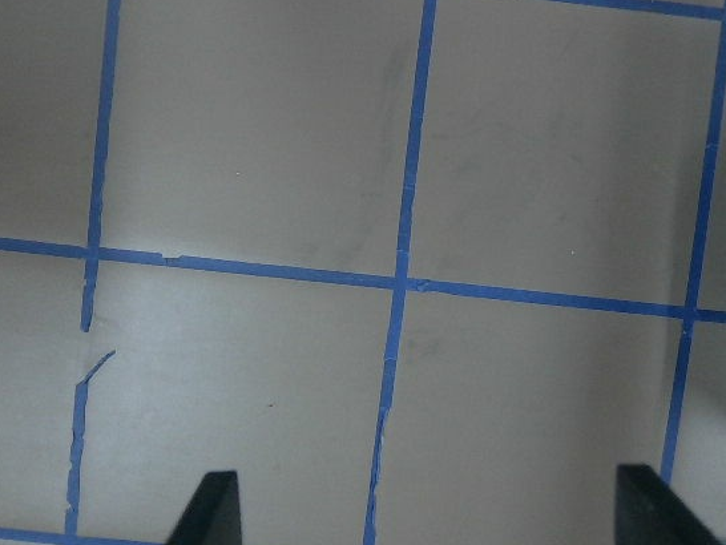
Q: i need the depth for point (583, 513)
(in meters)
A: Approximately 0.518 m
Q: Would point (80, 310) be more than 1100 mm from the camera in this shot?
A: No
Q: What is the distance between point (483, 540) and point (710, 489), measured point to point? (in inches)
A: Approximately 7.7 in
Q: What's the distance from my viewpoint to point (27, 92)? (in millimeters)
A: Approximately 487 mm
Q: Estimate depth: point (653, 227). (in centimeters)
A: Approximately 49.5 cm
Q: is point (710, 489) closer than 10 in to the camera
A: No
